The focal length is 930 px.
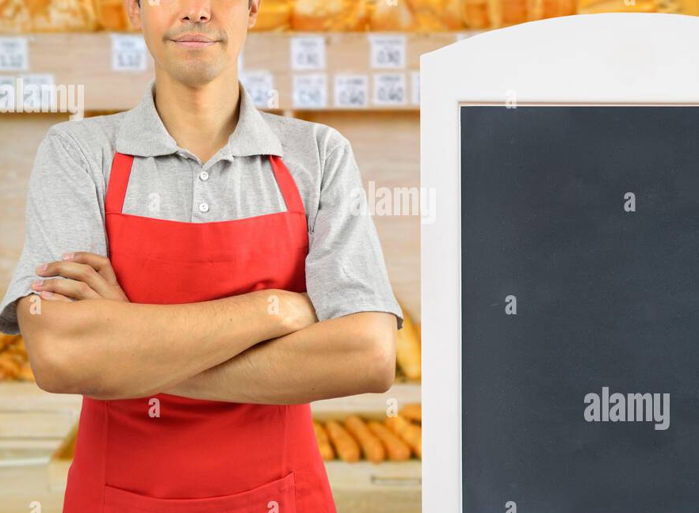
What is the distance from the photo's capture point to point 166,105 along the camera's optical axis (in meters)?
1.23

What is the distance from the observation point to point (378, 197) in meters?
2.56

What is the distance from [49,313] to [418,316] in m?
1.58

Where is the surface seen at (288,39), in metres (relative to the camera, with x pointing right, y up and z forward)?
(-0.14, 0.49, 2.11)

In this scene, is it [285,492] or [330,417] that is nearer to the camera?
[285,492]

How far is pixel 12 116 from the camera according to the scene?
2.51 meters

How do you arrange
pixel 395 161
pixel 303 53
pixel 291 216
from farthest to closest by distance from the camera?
pixel 395 161, pixel 303 53, pixel 291 216

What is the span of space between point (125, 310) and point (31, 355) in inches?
4.8

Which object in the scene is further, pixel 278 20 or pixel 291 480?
pixel 278 20

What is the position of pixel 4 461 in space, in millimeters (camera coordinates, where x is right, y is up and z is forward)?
(-814, -486, 2257)

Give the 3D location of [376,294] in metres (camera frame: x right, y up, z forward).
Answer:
(0.03, -0.05, 1.11)

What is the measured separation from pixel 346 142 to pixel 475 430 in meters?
0.44

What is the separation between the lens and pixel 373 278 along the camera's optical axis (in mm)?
1122

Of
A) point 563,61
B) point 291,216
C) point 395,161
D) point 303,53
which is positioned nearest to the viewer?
point 563,61

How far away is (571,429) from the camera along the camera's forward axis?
982 millimetres

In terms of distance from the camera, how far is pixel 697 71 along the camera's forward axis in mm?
946

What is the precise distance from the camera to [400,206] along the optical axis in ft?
8.61

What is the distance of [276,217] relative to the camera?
1.19 meters

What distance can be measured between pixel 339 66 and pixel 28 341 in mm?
1202

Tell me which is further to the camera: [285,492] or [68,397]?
[68,397]

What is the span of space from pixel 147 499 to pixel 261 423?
0.55ft

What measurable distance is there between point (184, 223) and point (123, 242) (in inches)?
3.1

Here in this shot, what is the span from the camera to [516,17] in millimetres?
2133
